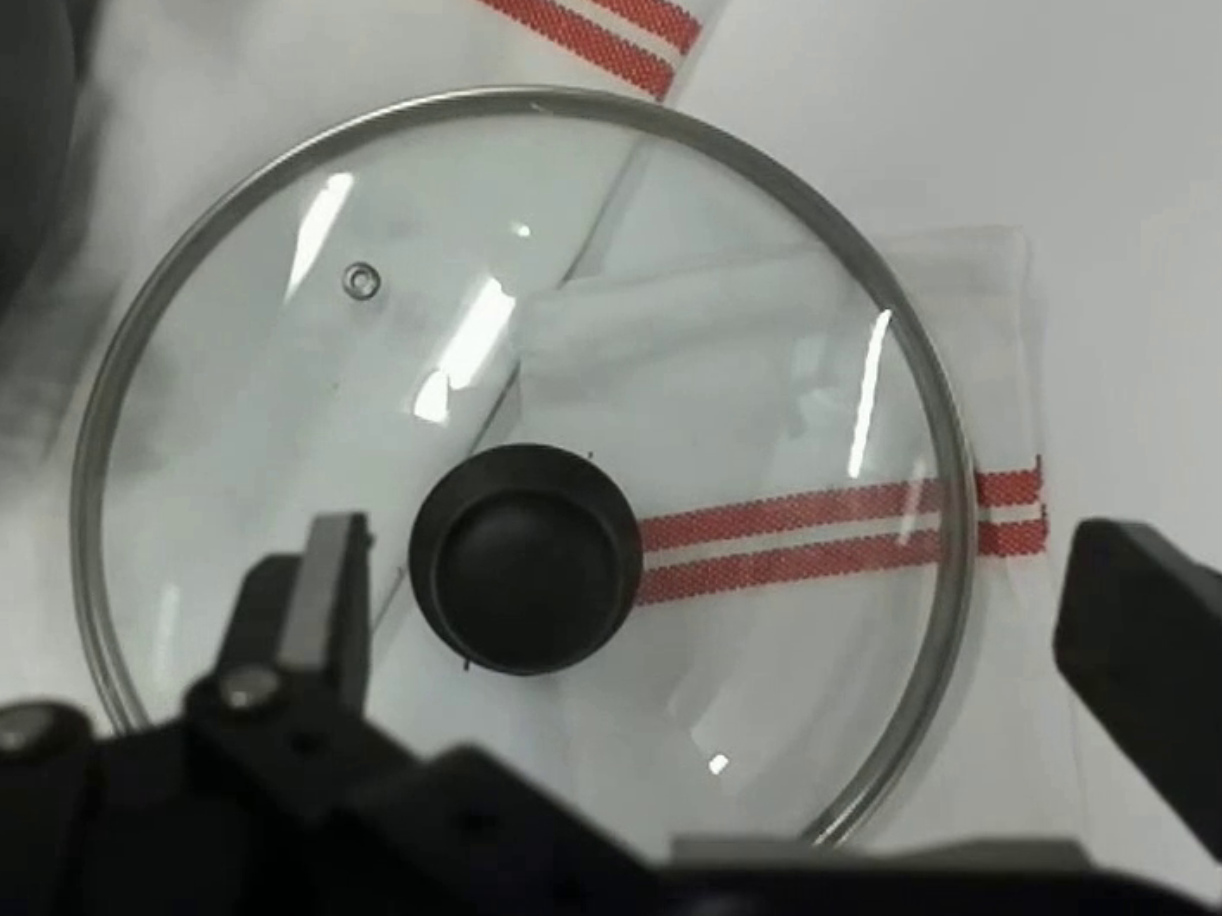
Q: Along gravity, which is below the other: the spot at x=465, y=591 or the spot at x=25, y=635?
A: The spot at x=25, y=635 is lower.
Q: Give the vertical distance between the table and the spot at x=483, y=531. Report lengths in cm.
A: It's 6.6 cm up.
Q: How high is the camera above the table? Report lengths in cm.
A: The camera is at 36.6 cm.
